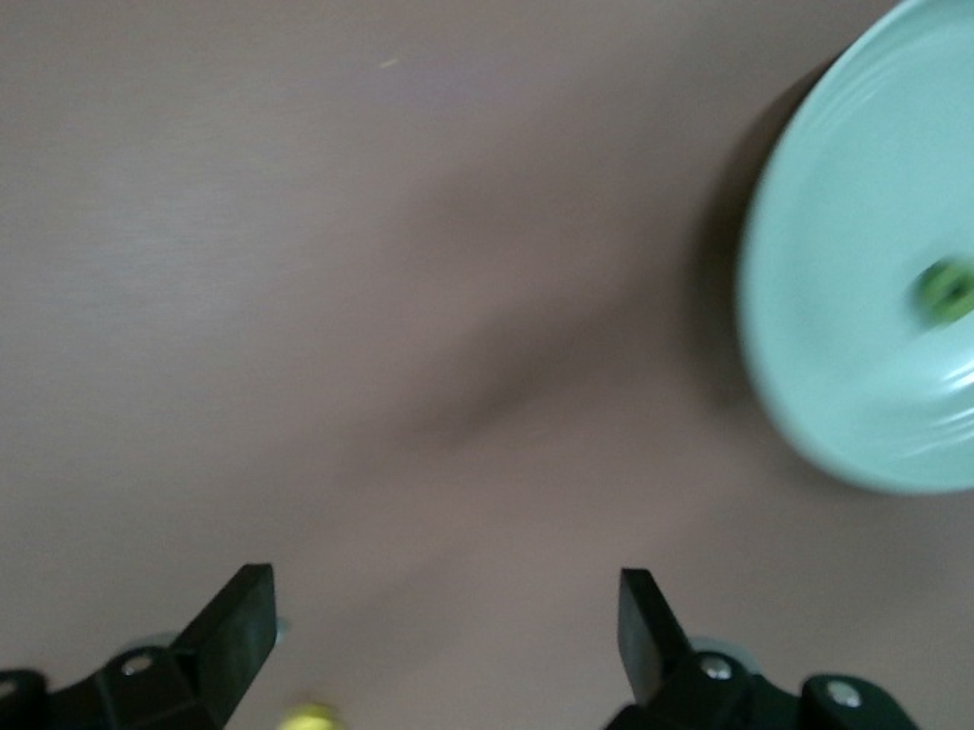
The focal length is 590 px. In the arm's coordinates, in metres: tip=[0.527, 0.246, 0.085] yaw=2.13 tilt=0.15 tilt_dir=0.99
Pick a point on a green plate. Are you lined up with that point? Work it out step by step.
Green plate: pixel (857, 272)
Going straight down, the gripper lands at: (449, 455)
Offset right in the image ≈ 0.168 m
Offset up in the image ≈ 0.075 m
Image right, in the arm's axes = (cos(yaw), sin(yaw)) = (cos(2.13), sin(2.13)) = (-0.531, 0.848)
Image up, in the arm's axes = (-sin(yaw), cos(yaw)) = (-0.848, -0.531)
Move = offset right · image right + offset up · image up = 0.168 · (-0.531, 0.848) + 0.075 · (-0.848, -0.531) = (-0.153, 0.103) m
New position = tip + move = (0.527, 0.246) + (-0.153, 0.103) = (0.374, 0.349) m
Length of the move = √((-0.153)² + 0.103²) = 0.184 m
Lined up (within 0.02 m)? 0.184 ≥ 0.02, so no
